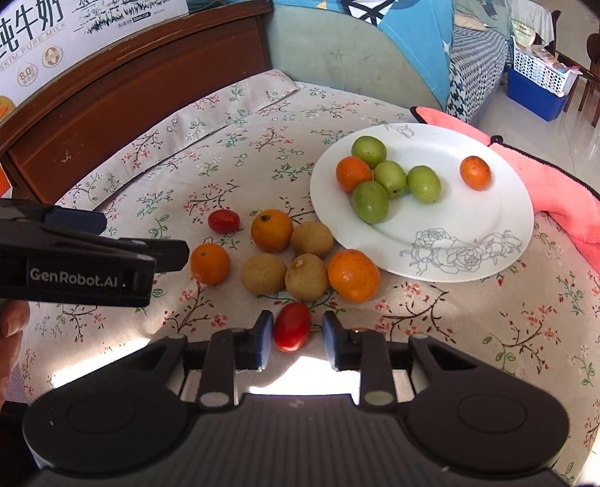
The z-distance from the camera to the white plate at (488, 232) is 18.1 centimetres.
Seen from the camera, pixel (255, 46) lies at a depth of 39.0 centimetres.
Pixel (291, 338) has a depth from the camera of 15.2 centimetres.
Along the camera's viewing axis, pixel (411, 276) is 16.6 centimetres out.
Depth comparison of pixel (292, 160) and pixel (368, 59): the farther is pixel (368, 59).
